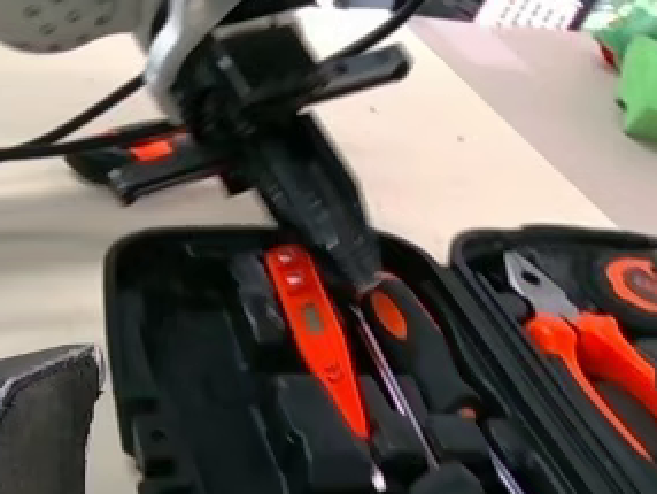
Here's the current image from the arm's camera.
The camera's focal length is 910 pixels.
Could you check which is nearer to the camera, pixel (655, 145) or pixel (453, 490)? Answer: Pixel (453, 490)
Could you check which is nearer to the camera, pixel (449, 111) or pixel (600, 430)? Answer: Pixel (600, 430)
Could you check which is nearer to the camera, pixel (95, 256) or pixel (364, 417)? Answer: Pixel (364, 417)
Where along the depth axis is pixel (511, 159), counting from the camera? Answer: Approximately 0.579m
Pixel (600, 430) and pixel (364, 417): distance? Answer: Approximately 0.083m
